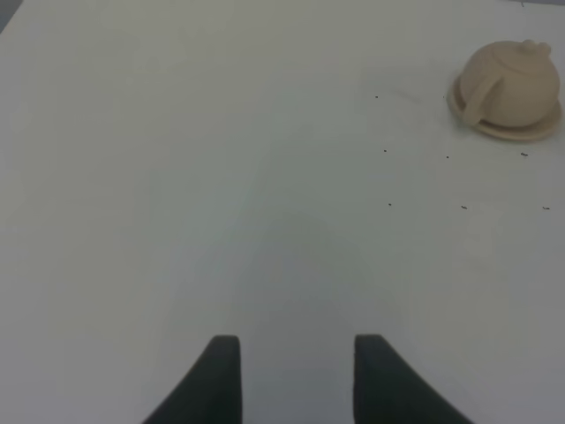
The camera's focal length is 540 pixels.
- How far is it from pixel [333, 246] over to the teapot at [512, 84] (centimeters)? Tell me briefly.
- Just about 19.3 cm.
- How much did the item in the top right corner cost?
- The photo doesn't show what it cost, so I can't tell.
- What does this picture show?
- A tan, rounded object that looks like a teapot or cup sits on a matching saucer on a plain pale grey surface, with two dark gripper fingers at the bottom edge.
